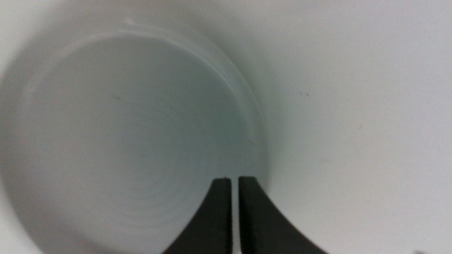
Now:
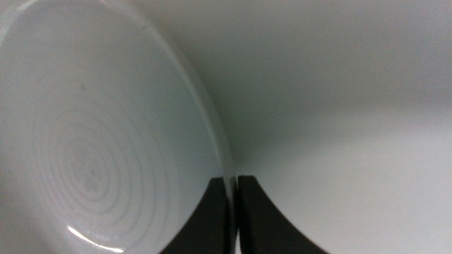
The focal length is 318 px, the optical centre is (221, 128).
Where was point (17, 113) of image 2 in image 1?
out of view
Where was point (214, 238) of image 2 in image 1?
on the gripper
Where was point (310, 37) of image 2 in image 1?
[197, 72]
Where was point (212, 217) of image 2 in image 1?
on the gripper
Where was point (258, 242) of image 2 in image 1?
on the gripper
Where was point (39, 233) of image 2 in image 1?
out of view
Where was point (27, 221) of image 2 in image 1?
out of view
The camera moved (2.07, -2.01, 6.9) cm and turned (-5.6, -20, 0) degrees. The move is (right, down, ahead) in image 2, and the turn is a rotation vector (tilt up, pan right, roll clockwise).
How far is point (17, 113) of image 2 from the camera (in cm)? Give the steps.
Same point in image 1: out of view, so can't triangulate
Estimated depth ≈ 19.1 cm
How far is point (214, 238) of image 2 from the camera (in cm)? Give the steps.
Same point in image 1: it moves with the camera, so can't triangulate
Estimated depth ≈ 8.3 cm
